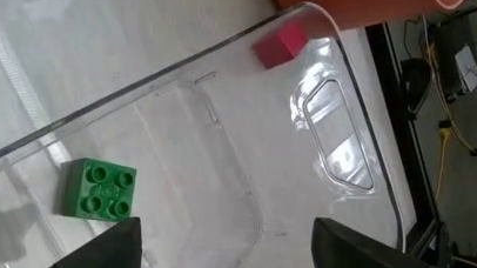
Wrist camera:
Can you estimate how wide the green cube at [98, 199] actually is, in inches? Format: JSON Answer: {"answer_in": 1.4}
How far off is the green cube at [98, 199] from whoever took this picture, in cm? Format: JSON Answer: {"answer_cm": 21.4}
